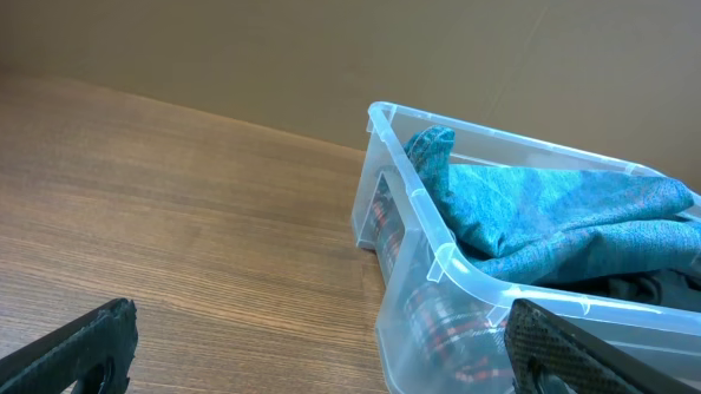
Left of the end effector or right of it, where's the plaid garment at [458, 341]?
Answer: right
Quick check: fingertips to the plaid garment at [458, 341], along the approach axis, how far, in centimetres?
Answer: 8.4
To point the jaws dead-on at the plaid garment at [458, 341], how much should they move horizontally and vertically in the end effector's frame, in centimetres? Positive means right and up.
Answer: 7.6, -10.4
